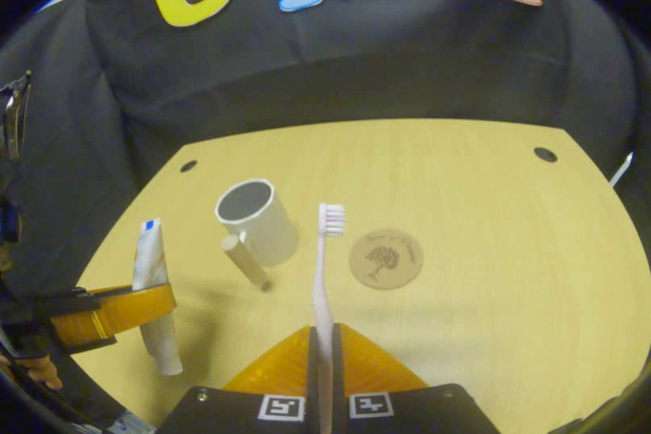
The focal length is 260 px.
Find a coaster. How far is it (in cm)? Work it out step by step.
Position in the image: (385, 258)
Endpoints: (349, 259), (423, 259)
Span in pixels = 423 - 349 = 74 px
Physical span ~ 9.9 cm
Depth = focal length * physical span / span in pixels = 260 * 9.9 / 74 = 34.8 cm
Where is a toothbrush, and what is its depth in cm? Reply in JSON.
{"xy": [323, 312], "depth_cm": 14.8}
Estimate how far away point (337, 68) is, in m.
0.52
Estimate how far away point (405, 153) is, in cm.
49.3
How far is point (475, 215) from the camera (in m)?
0.34
